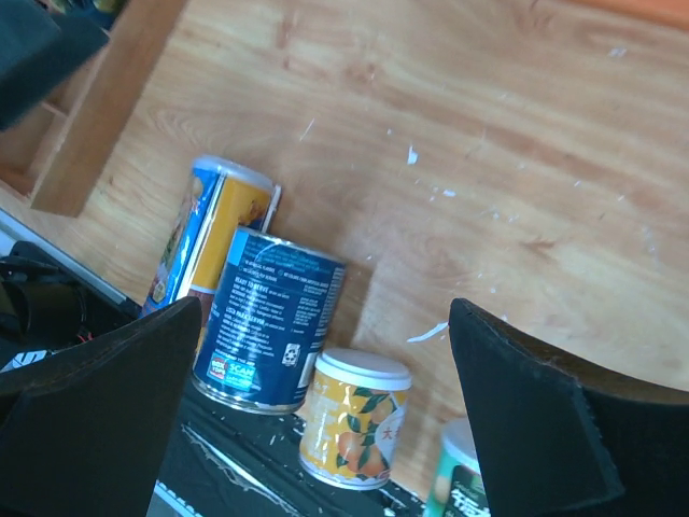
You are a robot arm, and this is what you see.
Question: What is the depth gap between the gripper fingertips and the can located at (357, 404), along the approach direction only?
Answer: 16 mm

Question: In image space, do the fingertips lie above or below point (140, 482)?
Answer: above

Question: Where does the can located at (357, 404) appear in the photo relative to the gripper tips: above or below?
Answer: below

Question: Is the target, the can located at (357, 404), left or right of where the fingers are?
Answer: right

